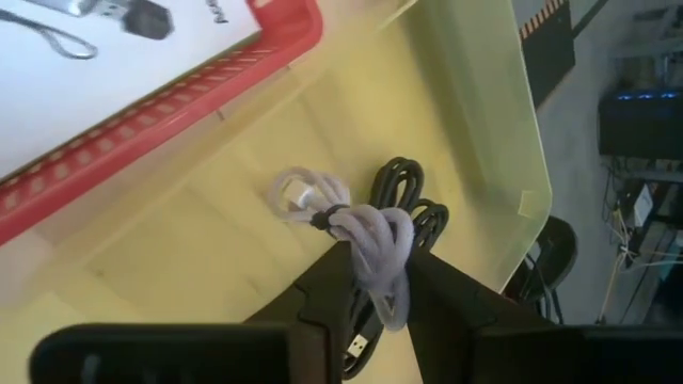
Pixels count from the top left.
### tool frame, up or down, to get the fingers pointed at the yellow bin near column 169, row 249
Down.

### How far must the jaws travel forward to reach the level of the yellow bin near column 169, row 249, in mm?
47 millimeters.

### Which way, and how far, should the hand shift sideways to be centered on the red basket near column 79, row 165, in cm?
8.7 centimeters left.

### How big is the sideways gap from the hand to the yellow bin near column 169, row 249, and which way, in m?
0.093 meters left.

